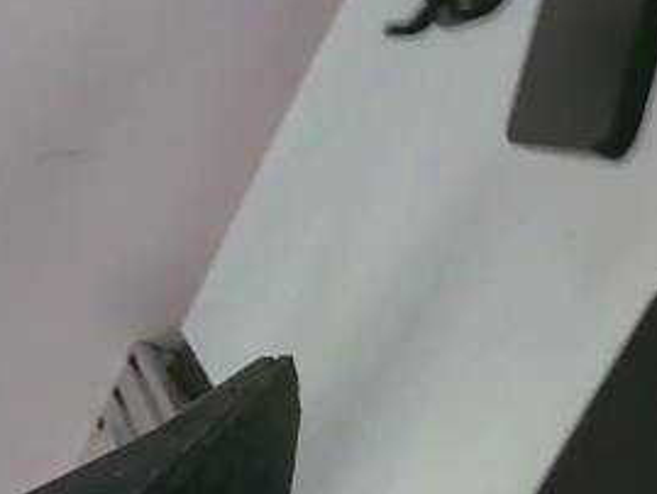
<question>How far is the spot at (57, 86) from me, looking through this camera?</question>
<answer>27.4 inches</answer>
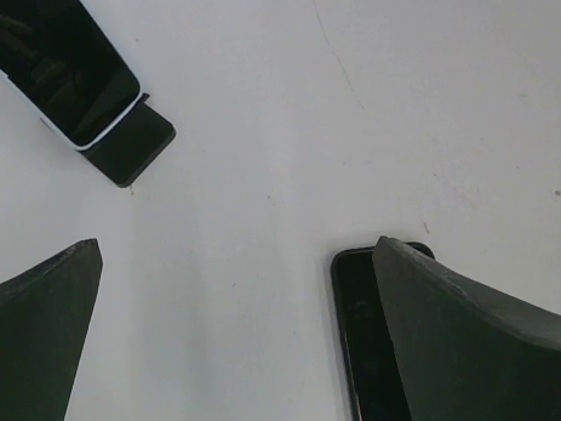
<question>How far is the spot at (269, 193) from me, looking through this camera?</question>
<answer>15.1 inches</answer>
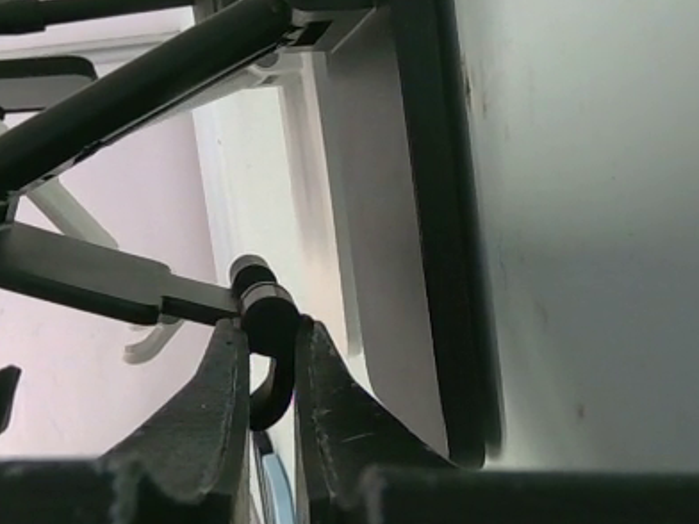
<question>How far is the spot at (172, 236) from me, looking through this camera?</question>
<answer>42.0 inches</answer>
